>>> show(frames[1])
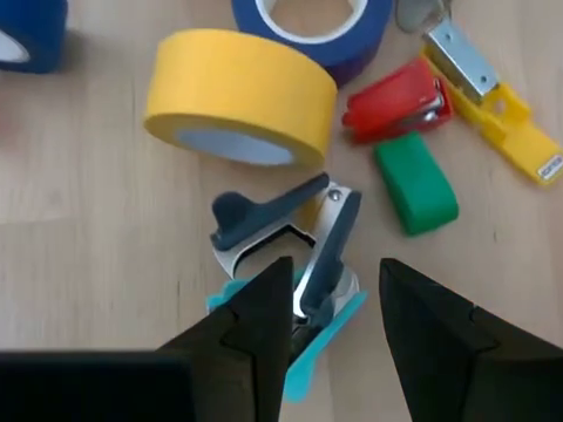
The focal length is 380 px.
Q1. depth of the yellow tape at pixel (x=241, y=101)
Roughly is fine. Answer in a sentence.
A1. Along the camera's viewing axis, the yellow tape at pixel (x=241, y=101) is 102 mm out.

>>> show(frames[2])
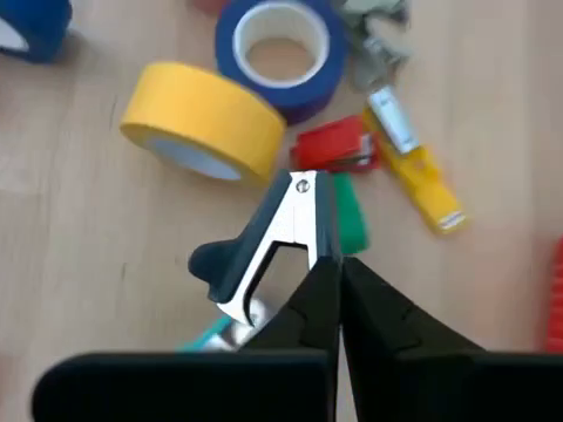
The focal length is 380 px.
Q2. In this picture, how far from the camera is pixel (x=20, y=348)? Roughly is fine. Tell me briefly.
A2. Pixel (x=20, y=348) lies at roughly 173 mm from the camera.

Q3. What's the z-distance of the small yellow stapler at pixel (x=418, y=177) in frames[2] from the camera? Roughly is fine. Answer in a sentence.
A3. Looking through the camera, the small yellow stapler at pixel (x=418, y=177) in frames[2] is about 181 mm away.

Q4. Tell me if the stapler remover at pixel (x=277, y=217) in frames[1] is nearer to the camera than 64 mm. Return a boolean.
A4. False

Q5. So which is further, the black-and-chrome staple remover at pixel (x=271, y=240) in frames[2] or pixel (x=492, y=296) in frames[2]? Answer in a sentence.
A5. Checking the black-and-chrome staple remover at pixel (x=271, y=240) in frames[2] against pixel (x=492, y=296) in frames[2], the farther from the camera turns out to be pixel (x=492, y=296) in frames[2].

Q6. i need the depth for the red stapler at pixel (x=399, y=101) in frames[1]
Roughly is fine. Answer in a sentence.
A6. The camera depth at the red stapler at pixel (x=399, y=101) in frames[1] is 131 mm.

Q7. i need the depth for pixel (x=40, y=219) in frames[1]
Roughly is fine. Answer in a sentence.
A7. Pixel (x=40, y=219) in frames[1] has a depth from the camera of 165 mm.

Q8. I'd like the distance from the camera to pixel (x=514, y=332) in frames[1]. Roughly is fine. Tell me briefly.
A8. The camera depth at pixel (x=514, y=332) in frames[1] is 62 mm.

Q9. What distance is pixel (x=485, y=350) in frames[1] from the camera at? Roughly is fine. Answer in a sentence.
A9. From where the picture was taken, pixel (x=485, y=350) in frames[1] is about 57 mm away.

